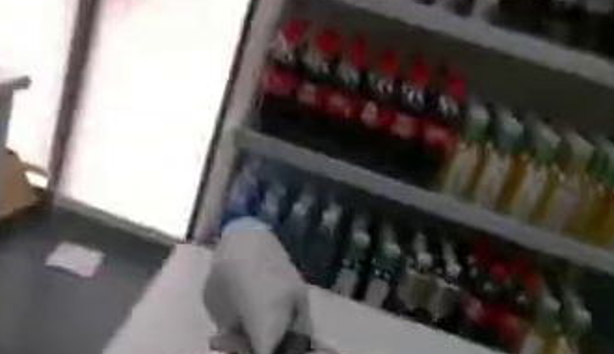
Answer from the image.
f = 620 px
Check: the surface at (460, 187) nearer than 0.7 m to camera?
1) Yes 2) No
2

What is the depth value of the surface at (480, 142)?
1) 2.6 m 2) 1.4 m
2

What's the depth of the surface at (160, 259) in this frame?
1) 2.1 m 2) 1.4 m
1

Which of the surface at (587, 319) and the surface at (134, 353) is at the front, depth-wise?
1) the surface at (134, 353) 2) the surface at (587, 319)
1

